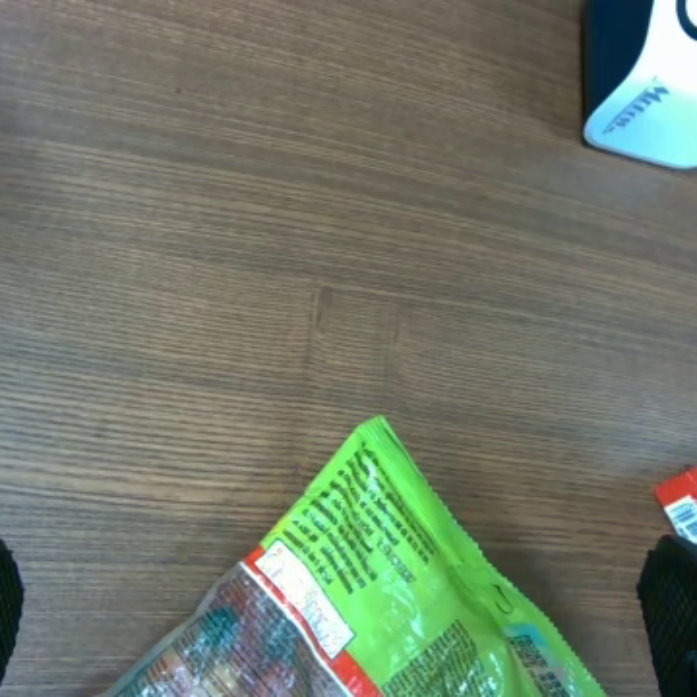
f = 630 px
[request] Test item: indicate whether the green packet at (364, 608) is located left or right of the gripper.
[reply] right
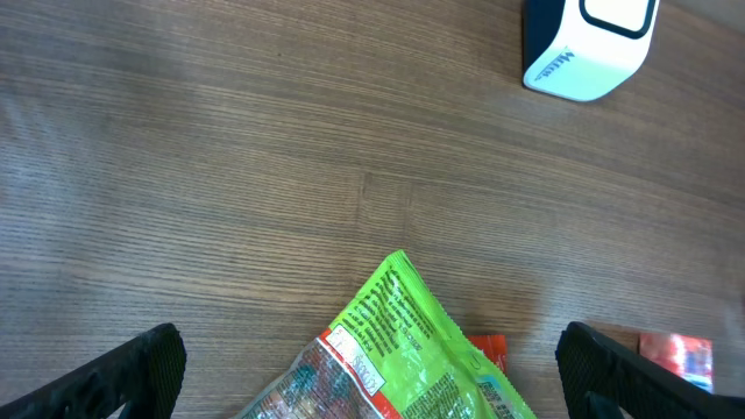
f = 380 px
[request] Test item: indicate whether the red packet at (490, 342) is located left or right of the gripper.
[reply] right
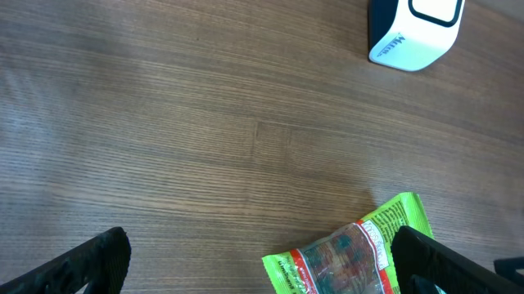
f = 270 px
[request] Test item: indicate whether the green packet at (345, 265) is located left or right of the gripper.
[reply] right
